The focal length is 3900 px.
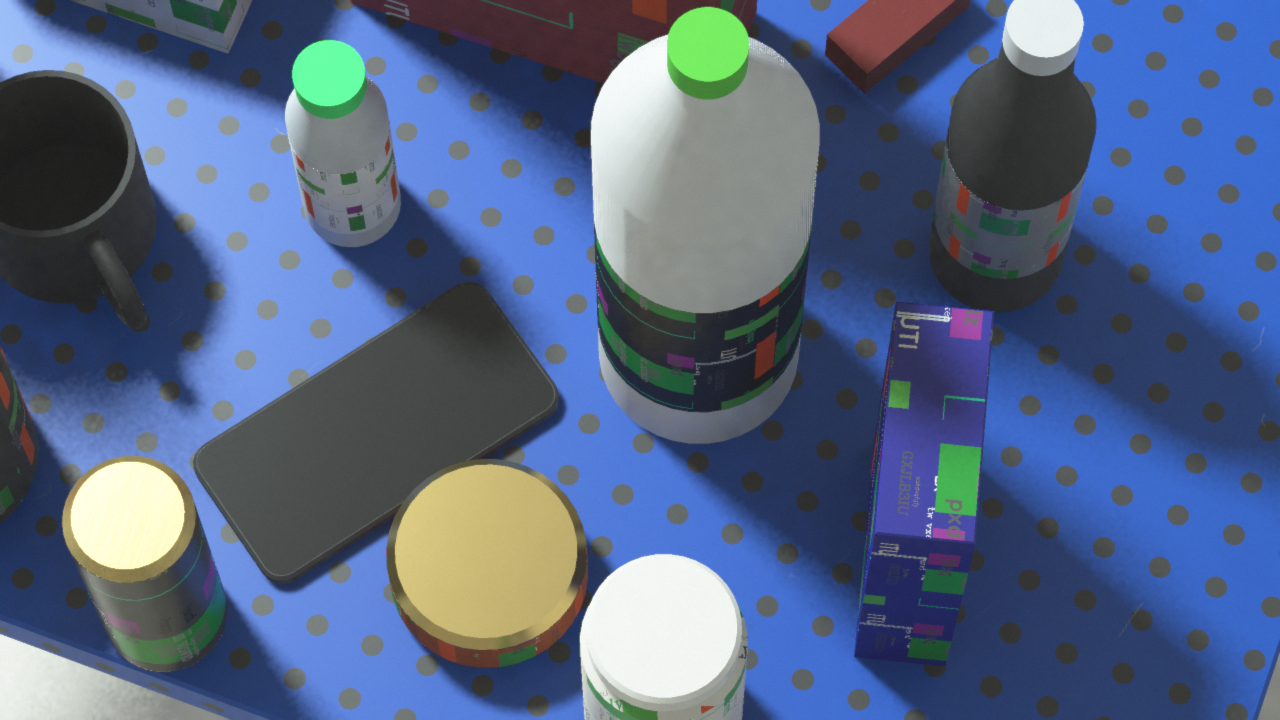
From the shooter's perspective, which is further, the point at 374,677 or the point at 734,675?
the point at 374,677

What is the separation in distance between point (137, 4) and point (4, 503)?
24.1 centimetres

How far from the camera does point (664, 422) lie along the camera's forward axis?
1.683 metres

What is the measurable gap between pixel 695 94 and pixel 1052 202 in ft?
0.781

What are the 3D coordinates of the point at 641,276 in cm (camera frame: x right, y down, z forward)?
(0.1, -3.3, 154.0)

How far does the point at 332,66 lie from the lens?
161.6 cm

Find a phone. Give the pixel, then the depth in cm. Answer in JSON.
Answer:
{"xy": [374, 431], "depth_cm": 169.4}

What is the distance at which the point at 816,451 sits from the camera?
1.699 metres

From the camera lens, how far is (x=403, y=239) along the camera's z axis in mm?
1735

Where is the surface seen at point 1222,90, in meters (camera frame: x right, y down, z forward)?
(0.263, -0.122, 1.760)

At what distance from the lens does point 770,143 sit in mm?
1467

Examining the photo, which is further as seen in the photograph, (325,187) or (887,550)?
(325,187)

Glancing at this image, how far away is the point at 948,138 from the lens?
1.617 meters

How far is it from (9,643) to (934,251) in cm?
84.9

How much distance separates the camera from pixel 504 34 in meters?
1.750

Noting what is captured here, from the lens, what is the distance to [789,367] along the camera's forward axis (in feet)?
5.504

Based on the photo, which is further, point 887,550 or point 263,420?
point 263,420

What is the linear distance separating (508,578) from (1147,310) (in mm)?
312
